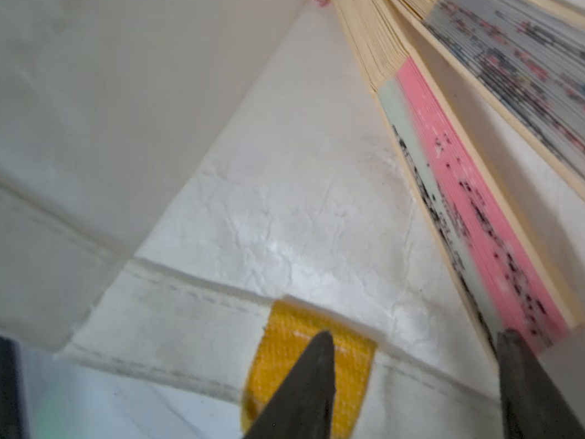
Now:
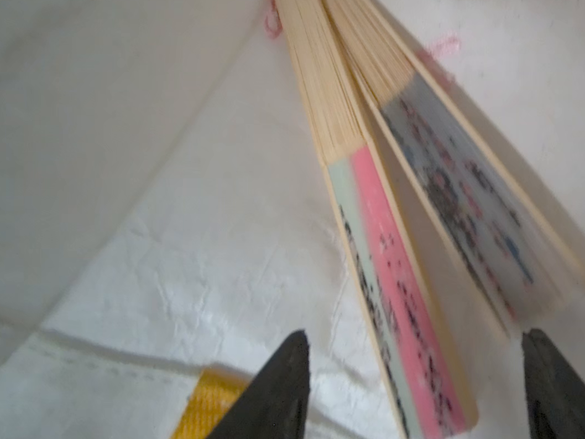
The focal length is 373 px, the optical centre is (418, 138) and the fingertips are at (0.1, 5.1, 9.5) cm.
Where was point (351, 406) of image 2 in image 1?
[434, 341]
